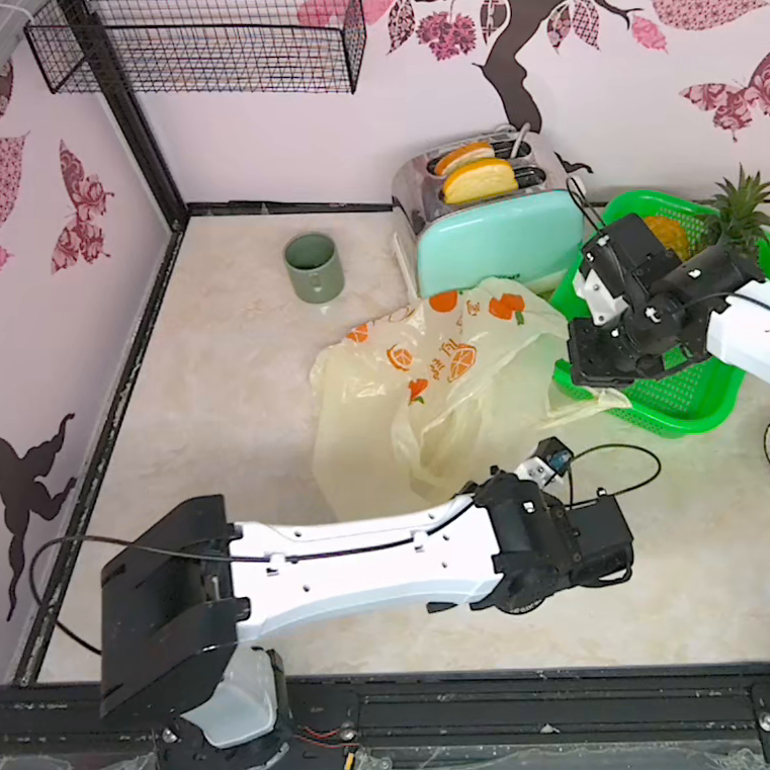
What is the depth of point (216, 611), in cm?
40.8
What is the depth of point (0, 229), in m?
0.841
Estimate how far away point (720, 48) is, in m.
1.057
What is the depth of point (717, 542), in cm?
89.1
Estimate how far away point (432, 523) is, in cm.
50.2
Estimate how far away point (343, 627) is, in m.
0.823
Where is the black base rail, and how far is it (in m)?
(475, 728), 0.763 m
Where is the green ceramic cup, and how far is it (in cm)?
(312, 260), 108.0 cm
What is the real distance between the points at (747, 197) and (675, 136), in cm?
25.9
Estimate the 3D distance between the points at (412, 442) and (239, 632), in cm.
44.0
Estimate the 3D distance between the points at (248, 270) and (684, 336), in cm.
76.9
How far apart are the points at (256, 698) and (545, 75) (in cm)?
85.5
